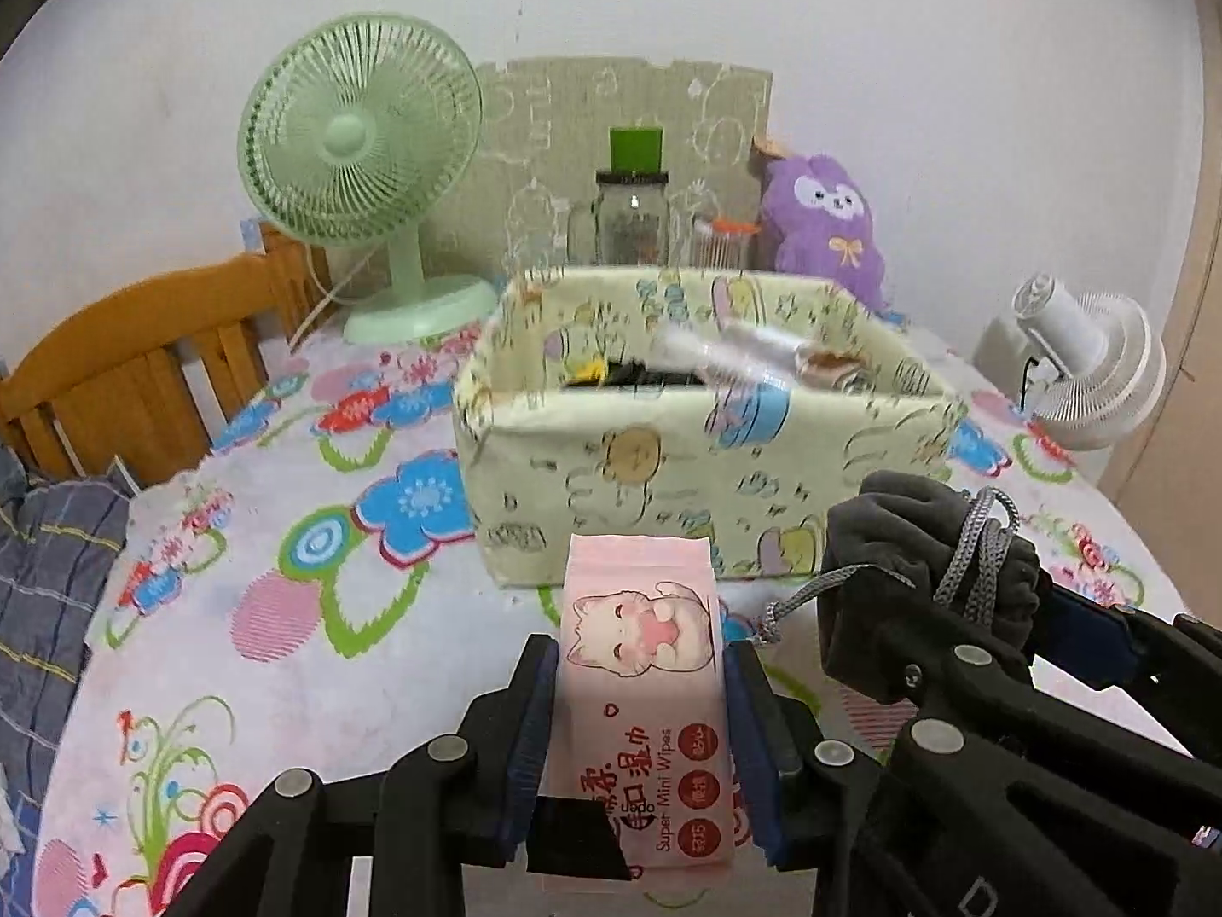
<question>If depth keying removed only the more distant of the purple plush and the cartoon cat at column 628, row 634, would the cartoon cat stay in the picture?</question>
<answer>yes</answer>
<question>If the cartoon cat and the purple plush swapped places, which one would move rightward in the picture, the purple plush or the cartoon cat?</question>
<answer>the cartoon cat</answer>
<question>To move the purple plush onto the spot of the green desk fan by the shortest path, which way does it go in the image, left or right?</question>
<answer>left</answer>
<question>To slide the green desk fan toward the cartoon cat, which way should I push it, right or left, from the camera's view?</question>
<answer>right</answer>
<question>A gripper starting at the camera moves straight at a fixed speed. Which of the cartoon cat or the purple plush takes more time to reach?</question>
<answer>the purple plush</answer>
